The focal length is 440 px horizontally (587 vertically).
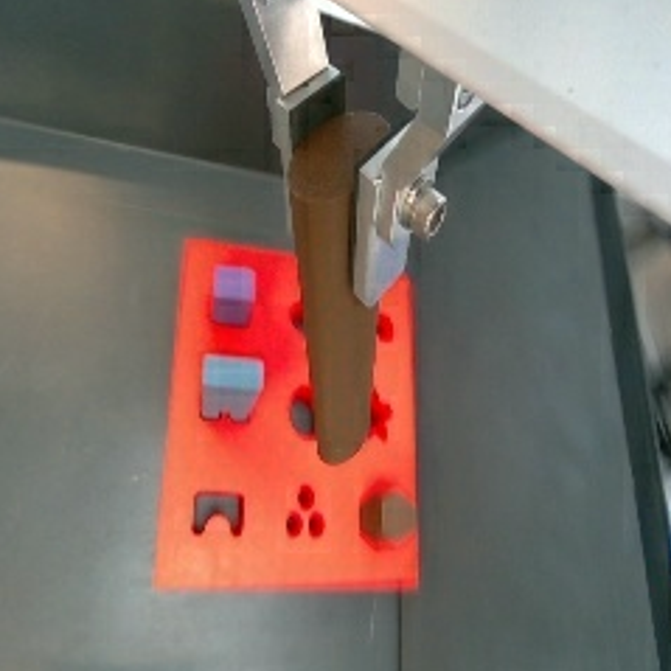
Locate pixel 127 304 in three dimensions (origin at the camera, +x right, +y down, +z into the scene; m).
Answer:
(-0.205, -0.023, 0.425)

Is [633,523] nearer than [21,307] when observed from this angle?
Yes

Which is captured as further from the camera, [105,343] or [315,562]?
[105,343]

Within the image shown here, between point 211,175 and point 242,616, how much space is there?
1.117ft

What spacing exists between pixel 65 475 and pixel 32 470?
0.027 m

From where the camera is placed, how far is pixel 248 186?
49.1cm

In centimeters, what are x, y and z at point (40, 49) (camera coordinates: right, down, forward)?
(-26.8, -19.5, 38.4)

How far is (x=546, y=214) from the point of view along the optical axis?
43.7 cm

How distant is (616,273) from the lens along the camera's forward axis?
0.395 metres

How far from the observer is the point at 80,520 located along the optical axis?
0.376 m

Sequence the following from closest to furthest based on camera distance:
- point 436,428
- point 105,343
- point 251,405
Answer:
point 251,405
point 105,343
point 436,428

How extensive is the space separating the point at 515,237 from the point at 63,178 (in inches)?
18.17

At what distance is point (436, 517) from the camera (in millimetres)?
436

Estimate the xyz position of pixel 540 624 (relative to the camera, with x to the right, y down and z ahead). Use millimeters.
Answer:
(172, 182, 371)

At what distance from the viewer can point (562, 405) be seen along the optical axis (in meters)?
0.395

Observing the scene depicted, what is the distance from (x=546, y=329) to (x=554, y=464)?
0.305ft

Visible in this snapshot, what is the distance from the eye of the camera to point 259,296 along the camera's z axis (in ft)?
1.366

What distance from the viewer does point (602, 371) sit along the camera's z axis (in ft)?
1.261

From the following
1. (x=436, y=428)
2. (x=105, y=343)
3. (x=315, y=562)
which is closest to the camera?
(x=315, y=562)

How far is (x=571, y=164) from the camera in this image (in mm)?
435

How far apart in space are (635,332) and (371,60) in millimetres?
303

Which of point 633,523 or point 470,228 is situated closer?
point 633,523

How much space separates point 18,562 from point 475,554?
39.8 cm
